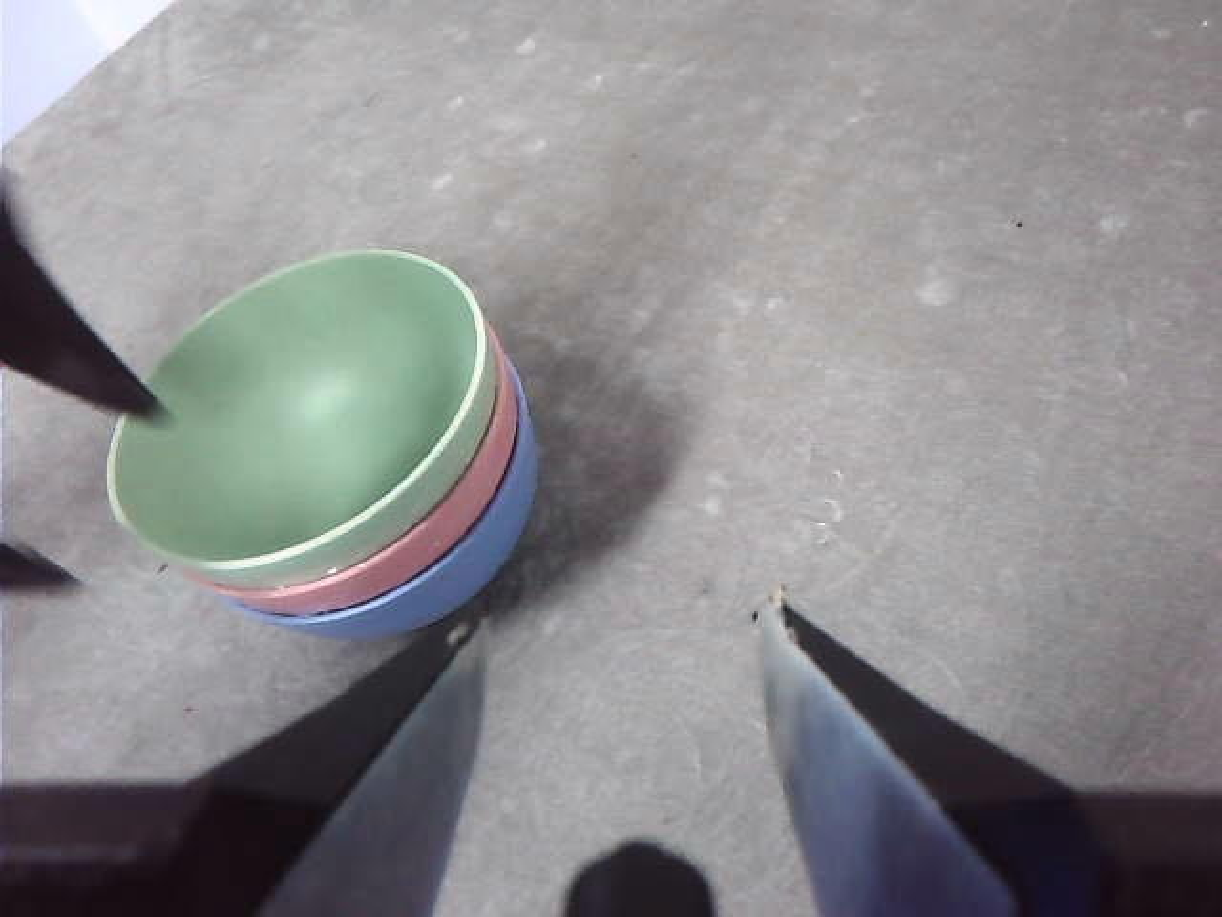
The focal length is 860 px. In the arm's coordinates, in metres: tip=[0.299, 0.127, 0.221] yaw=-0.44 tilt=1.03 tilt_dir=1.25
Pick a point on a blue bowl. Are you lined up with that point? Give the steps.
Blue bowl: pixel (472, 562)
Going straight down, the gripper lands at: (737, 894)
Error right in the image ≈ -0.089 m
Error up in the image ≈ 0.106 m
Image right, in the arm's axes = (cos(yaw), sin(yaw)) = (cos(-0.44), sin(-0.44)) = (0.905, -0.426)
Image up, in the arm's axes = (-sin(yaw), cos(yaw)) = (0.426, 0.905)
Move = error right × image right + error up × image up = -0.089 × (0.905, -0.426) + 0.106 × (0.426, 0.905) = (-0.035, 0.134) m
Goal = tip + move = (0.299, 0.127) + (-0.035, 0.134) = (0.264, 0.261) m
Distance to move = √((-0.035)² + 0.134²) = 0.138 m
Lined up (within 0.02 m)? 0.138 ≥ 0.02, so no
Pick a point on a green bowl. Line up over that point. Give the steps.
Green bowl: pixel (329, 396)
Going straight down, the gripper lands at: (737, 894)
Error right in the image ≈ -0.171 m
Error up in the image ≈ 0.207 m
Image right, in the arm's axes = (cos(yaw), sin(yaw)) = (cos(-0.44), sin(-0.44)) = (0.905, -0.426)
Image up, in the arm's axes = (-sin(yaw), cos(yaw)) = (0.426, 0.905)
Move = error right × image right + error up × image up = -0.171 × (0.905, -0.426) + 0.207 × (0.426, 0.905) = (-0.067, 0.260) m
Goal = tip + move = (0.299, 0.127) + (-0.067, 0.260) = (0.232, 0.387) m
Distance to move = √((-0.067)² + 0.260²) = 0.268 m
Lined up before the move (within 0.02 m)? 0.268 ≥ 0.02, so no
